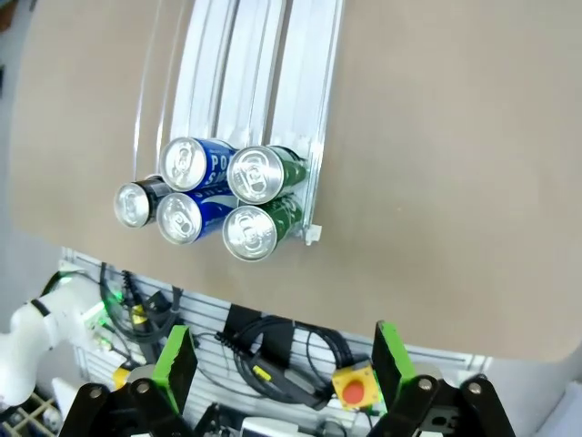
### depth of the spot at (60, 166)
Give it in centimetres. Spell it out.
Fifty-one centimetres.

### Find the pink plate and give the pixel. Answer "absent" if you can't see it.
absent

